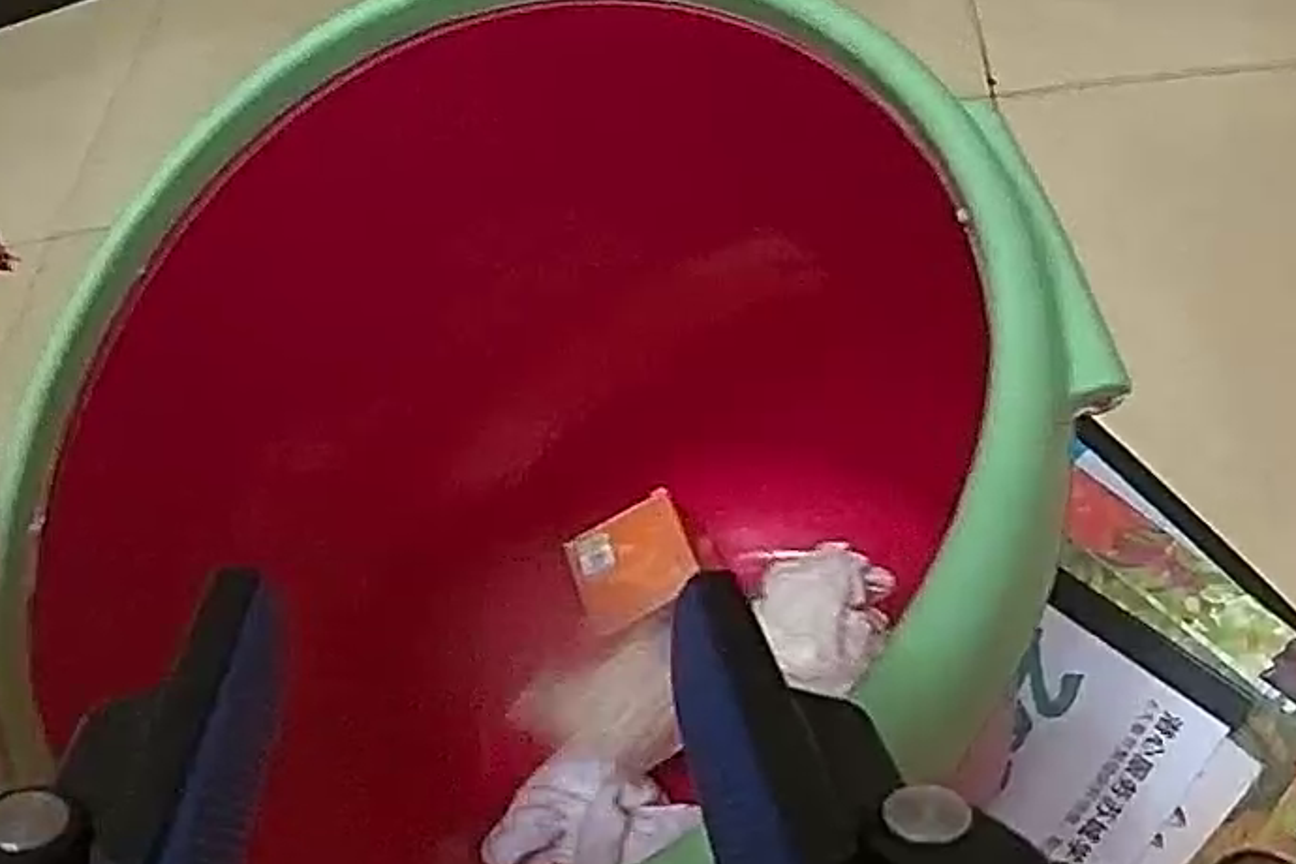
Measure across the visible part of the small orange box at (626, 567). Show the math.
Actual size ≈ 4.7 cm
Edges: (578, 595), (691, 531)
Size in pixels = √((691 - 578)² + (595 - 531)²) = 130 px
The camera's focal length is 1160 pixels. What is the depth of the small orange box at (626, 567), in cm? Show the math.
Distance from the camera = focal length · actual size / size in pixels = 1160 · 4.7 / 130 = 41.9 cm
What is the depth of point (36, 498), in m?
0.277
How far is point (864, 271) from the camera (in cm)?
29.6
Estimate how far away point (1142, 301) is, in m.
0.732
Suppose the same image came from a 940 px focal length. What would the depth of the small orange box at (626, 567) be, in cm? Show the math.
Distance from the camera = focal length · actual size / size in pixels = 940 · 4.7 / 130 = 34.0 cm
